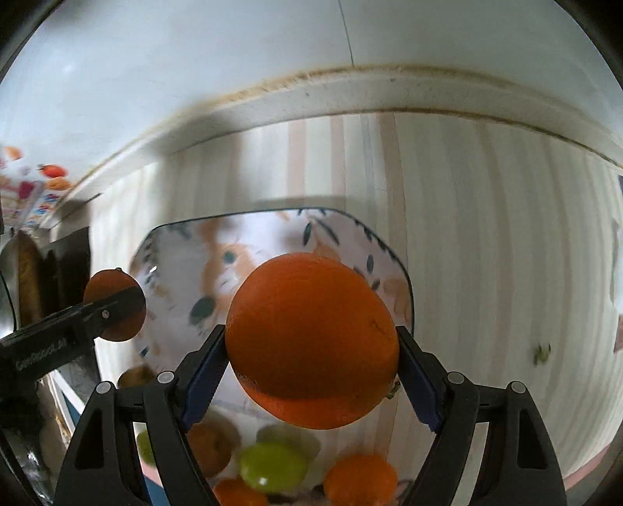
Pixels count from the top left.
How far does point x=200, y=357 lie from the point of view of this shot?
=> 8 centimetres
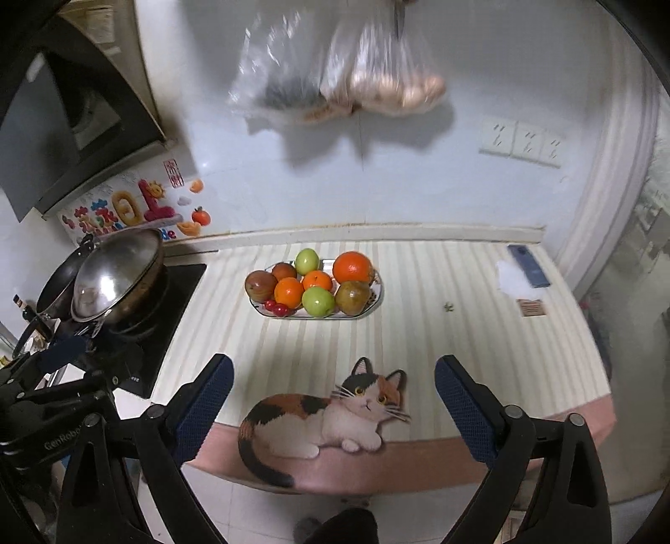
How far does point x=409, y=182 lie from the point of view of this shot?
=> 54 centimetres
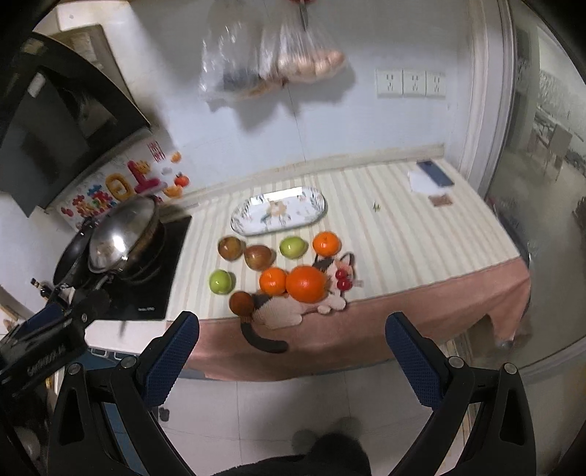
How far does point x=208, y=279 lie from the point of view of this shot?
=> 57 centimetres
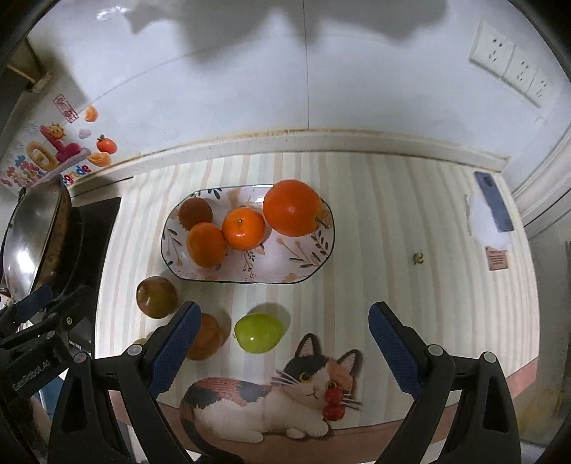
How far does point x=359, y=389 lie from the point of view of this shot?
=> 25 centimetres
